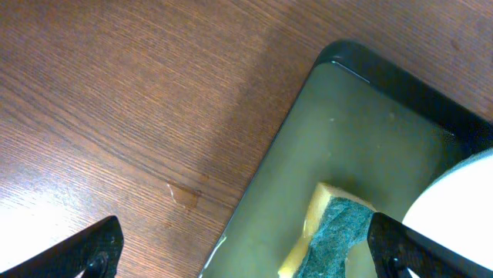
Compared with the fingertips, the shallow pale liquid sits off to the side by 0.100 m to the right.
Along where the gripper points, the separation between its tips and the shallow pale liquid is 0.134 m.
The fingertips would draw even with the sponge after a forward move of 0.085 m.
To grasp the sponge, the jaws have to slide right.
